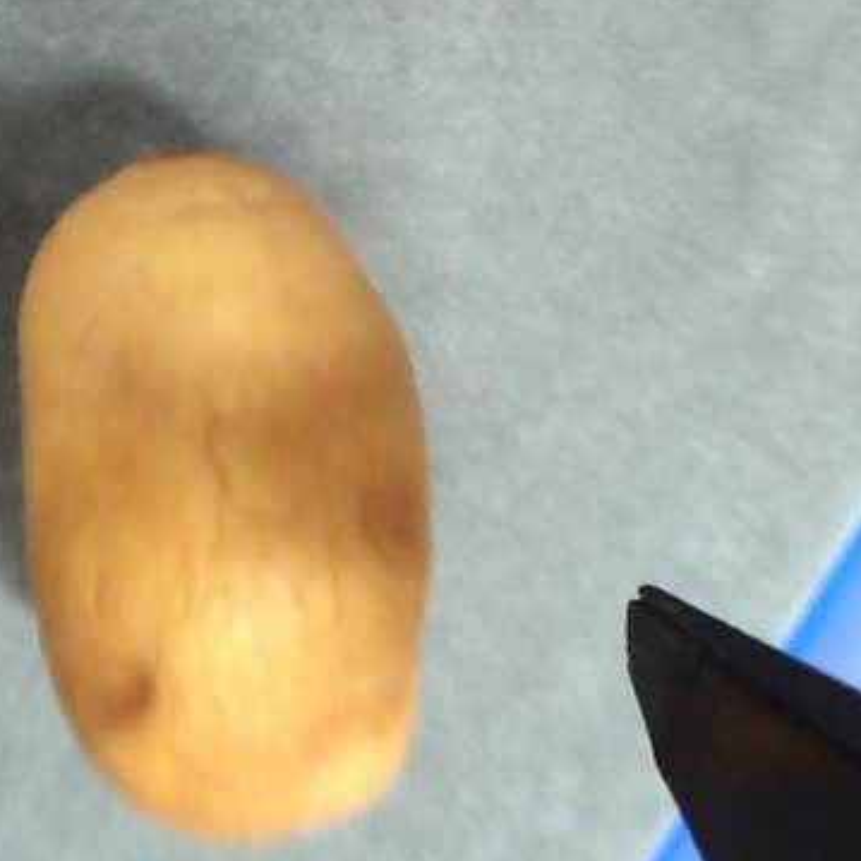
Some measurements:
Where do I need to move, side to side and up and down, to be pointing at the large orange-brown potato (millimetres)?
Answer: 5 millimetres to the left; 21 millimetres up.
please estimate depth for the large orange-brown potato
I need it in millimetres.
Answer: About 130 millimetres.
